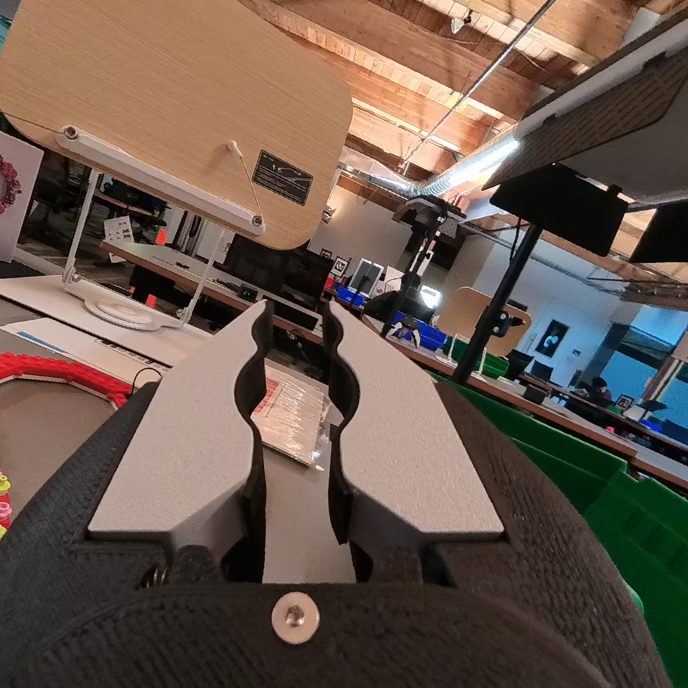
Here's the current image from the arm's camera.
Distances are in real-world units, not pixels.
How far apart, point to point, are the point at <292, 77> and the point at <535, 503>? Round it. 53 centimetres
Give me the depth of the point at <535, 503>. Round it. 7 centimetres
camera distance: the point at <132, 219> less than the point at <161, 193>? No
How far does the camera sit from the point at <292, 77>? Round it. 47 centimetres
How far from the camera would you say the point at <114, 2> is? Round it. 37 centimetres
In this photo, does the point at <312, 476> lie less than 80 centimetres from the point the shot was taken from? Yes
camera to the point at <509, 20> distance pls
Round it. 304 centimetres
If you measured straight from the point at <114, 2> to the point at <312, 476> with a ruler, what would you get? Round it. 49 centimetres
